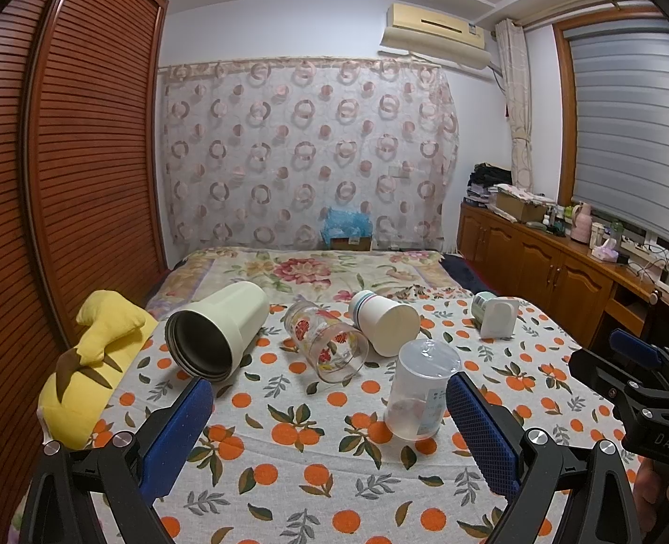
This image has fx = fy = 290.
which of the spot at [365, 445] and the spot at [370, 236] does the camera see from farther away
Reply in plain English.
The spot at [370, 236] is the farther one.
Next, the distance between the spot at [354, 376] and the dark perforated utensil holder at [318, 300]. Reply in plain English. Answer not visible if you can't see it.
not visible
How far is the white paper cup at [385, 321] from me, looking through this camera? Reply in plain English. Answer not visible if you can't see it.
I'd estimate 331mm.
